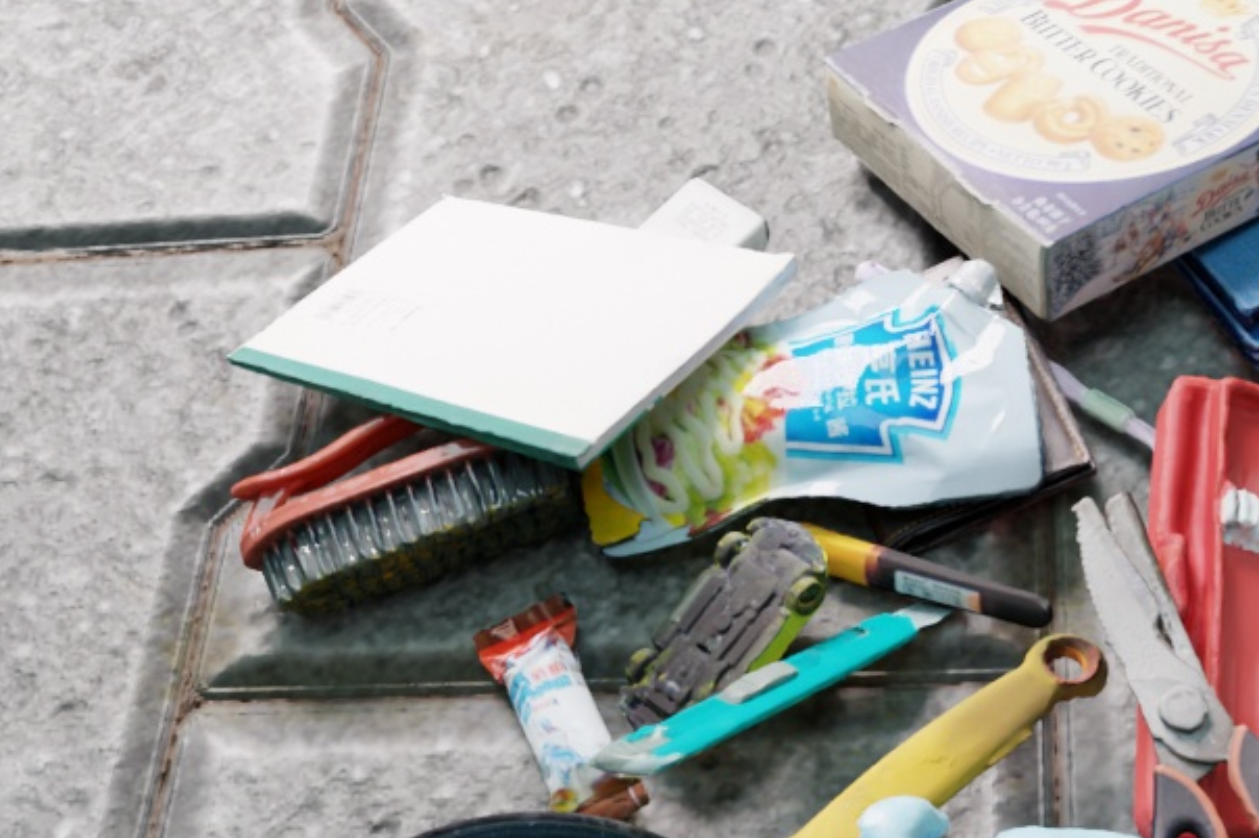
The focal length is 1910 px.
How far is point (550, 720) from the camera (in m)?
0.750
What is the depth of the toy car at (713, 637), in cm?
76.0
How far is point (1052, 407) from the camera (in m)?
0.798
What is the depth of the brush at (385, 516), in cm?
80.4
